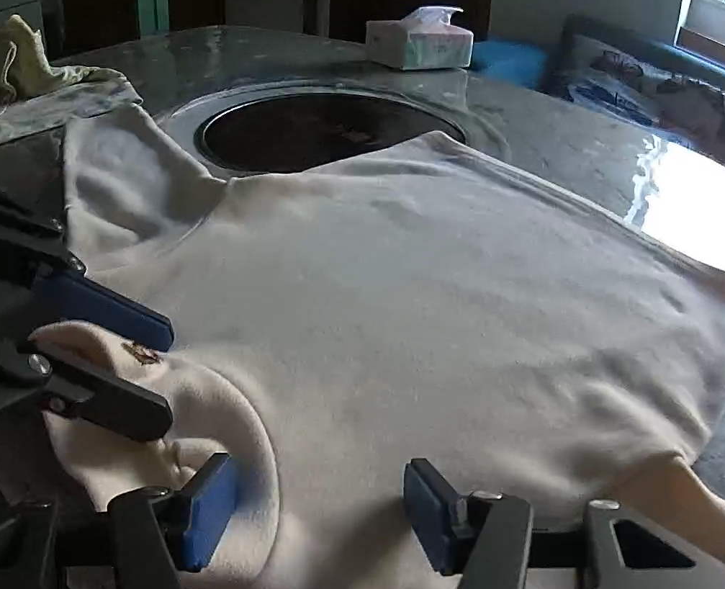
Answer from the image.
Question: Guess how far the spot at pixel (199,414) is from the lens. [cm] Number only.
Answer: 17.2

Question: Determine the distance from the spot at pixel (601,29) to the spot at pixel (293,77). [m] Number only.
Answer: 1.633

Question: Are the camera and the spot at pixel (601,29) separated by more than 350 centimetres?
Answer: No

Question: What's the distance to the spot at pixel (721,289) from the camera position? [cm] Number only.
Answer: 28.7

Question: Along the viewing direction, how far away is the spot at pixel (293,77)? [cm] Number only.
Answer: 59.2

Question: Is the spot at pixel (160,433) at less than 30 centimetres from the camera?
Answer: Yes

